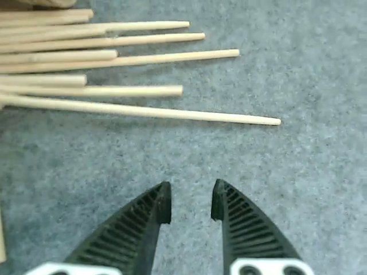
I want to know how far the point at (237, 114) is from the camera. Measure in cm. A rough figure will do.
Approx. 19 cm

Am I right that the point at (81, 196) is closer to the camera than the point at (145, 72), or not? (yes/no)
Yes

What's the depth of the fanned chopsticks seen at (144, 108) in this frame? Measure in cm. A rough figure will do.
Approx. 17 cm

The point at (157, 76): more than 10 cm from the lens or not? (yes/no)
Yes

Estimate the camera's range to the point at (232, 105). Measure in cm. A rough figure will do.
Approx. 19 cm

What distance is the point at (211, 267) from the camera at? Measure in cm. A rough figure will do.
Approx. 15 cm

